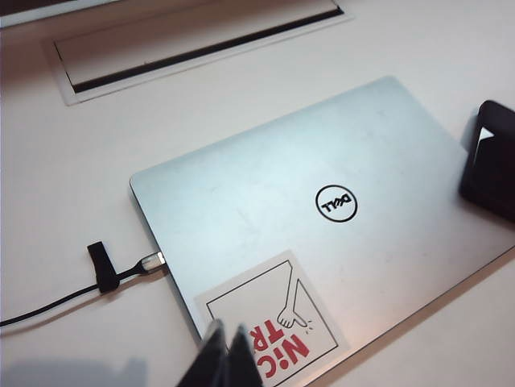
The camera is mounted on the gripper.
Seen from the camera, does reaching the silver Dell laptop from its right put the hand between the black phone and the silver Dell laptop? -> yes
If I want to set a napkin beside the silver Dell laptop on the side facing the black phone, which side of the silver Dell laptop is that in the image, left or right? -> right
